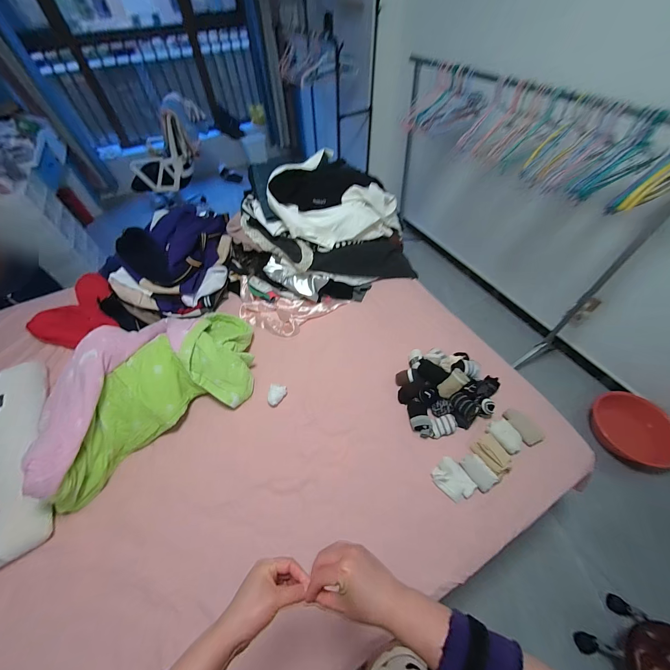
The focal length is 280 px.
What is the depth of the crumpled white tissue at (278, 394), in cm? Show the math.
Endpoints: (275, 384), (275, 407)
True size ≈ 8.1 cm
Size in pixels = 407 - 384 = 23 px
Distance = focal length * true size / size in pixels = 280 * 8.1 / 23 = 98.6 cm
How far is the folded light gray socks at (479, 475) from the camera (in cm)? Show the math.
Endpoints: (466, 455), (492, 488)
True size ≈ 12.4 cm
Size in pixels = sqrt((492 - 466)^2 + (488 - 455)^2) = 42 px
Distance = focal length * true size / size in pixels = 280 * 12.4 / 42 = 82.7 cm
